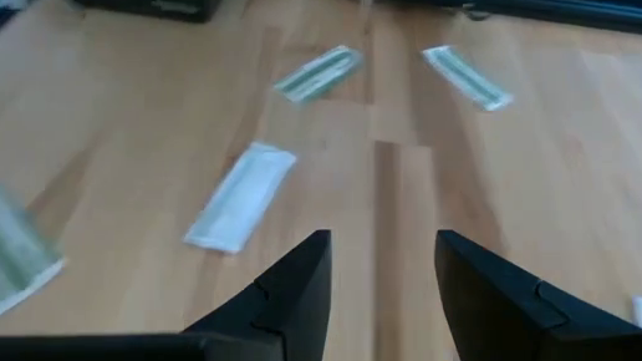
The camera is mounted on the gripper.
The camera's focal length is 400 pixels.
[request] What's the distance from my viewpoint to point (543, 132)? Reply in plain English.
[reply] 12.8 inches from the camera.
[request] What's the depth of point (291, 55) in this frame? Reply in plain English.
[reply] Estimated at 14.3 inches.
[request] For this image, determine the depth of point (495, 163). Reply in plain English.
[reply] Maybe 11.8 inches.
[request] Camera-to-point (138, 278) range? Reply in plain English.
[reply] The camera is 9.0 inches from point (138, 278).
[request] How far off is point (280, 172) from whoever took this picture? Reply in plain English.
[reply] Point (280, 172) sits about 11.0 inches away.
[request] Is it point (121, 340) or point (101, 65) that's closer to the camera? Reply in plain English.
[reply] Point (121, 340) is closest.
